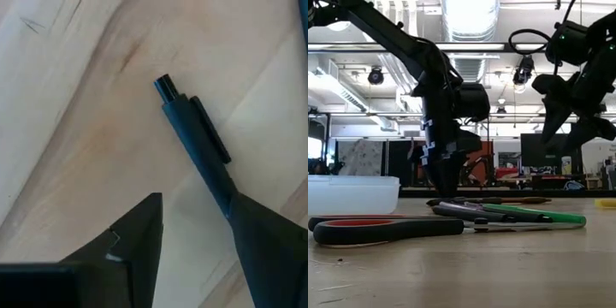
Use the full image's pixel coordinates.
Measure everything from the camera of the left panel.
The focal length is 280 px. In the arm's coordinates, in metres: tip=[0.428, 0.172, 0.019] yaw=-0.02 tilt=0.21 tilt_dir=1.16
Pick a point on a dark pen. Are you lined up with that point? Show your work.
Dark pen: pixel (194, 140)
Where the gripper would land: (194, 198)
Offset right in the image ≈ -0.002 m
Offset up in the image ≈ 0.026 m
Image right, in the arm's axes = (cos(yaw), sin(yaw)) = (cos(-0.02), sin(-0.02)) = (1.000, -0.020)
Image up, in the arm's axes = (-sin(yaw), cos(yaw)) = (0.020, 1.000)
Move = offset right × image right + offset up × image up = -0.002 × (1.000, -0.020) + 0.026 × (0.020, 1.000) = (-0.001, 0.026) m
Goal = tip + move = (0.428, 0.172) + (-0.001, 0.026) = (0.427, 0.198) m
Length of the move = √((-0.001)² + 0.026²) = 0.026 m
Lined up (within 0.02 m)? 0.026 ≥ 0.02, so no
